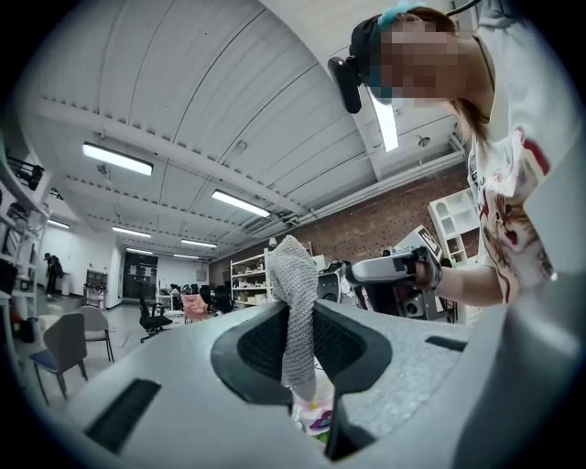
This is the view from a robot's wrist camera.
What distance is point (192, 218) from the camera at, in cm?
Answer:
325.7 centimetres or so.
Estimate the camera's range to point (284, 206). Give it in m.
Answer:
Close to 3.090 metres.
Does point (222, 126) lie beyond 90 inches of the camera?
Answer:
no
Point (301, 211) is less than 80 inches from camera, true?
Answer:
no
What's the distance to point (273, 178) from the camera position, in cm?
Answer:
Maybe 247.9 centimetres.
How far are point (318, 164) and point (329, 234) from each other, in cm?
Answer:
163.8 centimetres
